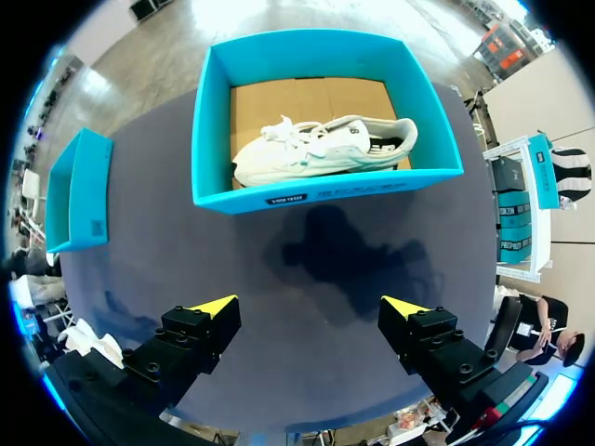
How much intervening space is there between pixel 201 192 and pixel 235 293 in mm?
209

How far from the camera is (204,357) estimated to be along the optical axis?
0.192 ft

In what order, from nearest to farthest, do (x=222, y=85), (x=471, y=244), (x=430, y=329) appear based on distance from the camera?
(x=430, y=329) < (x=222, y=85) < (x=471, y=244)

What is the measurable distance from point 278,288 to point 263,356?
162 millimetres

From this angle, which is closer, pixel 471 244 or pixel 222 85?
pixel 222 85

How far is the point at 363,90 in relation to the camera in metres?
0.35

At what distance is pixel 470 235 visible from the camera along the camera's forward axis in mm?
369

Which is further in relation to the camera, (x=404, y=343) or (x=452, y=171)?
(x=452, y=171)

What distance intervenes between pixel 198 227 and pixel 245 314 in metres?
0.19

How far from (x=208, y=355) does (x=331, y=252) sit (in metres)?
0.29

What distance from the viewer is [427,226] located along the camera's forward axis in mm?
359

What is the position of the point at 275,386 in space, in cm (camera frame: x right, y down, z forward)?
(-8.0, 36.0, 33.5)

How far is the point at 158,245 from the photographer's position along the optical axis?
0.32m

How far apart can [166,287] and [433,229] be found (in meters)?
0.59

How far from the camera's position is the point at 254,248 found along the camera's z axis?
0.34 metres

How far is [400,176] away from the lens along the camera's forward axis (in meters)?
0.21

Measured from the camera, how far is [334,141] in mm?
240

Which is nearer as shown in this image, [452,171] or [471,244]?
[452,171]

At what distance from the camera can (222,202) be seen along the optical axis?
207 millimetres

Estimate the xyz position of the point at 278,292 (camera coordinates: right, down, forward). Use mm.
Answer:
(-58, 116, 339)

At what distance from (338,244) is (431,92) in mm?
326

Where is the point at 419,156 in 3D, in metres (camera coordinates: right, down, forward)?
(0.211, -0.139, 0.318)

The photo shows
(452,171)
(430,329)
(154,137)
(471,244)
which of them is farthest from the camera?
(471,244)
